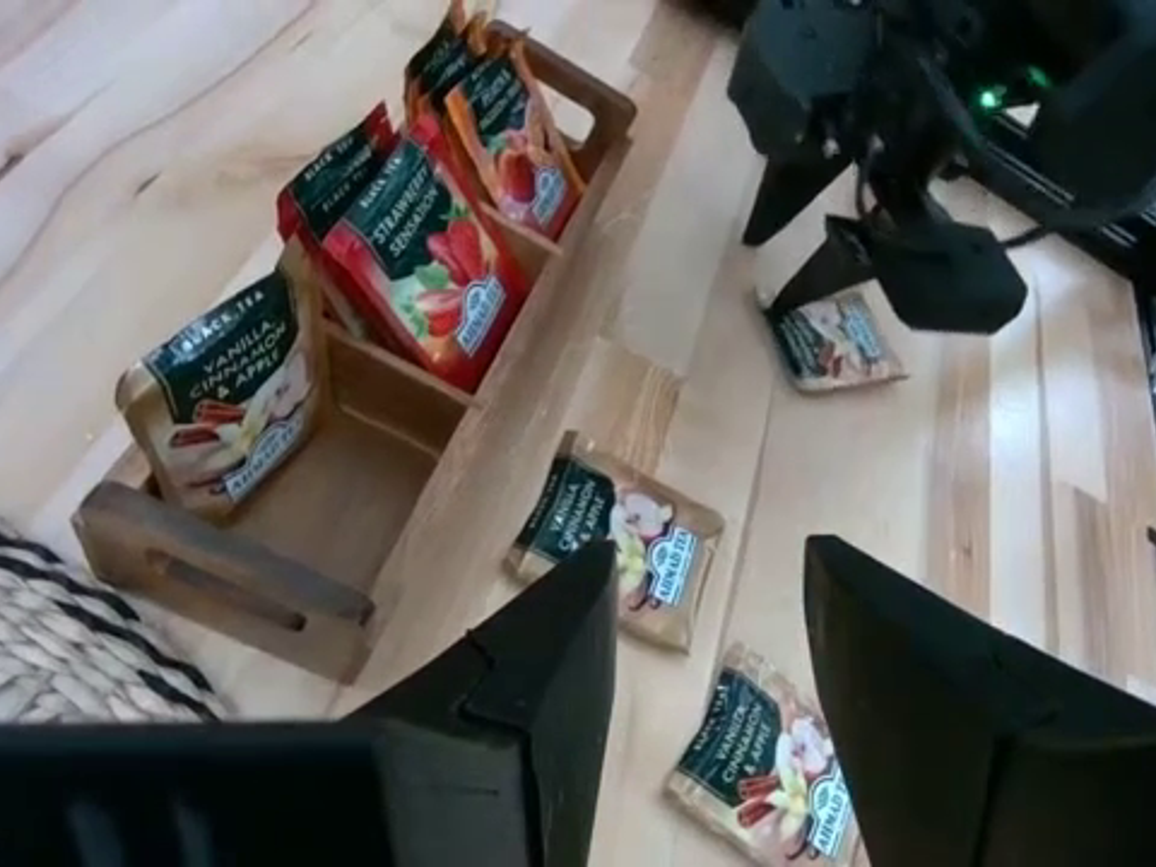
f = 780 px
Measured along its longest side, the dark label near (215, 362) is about 40 mm.
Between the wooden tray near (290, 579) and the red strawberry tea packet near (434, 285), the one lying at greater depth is the red strawberry tea packet.
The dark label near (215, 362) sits 189 mm from the camera.
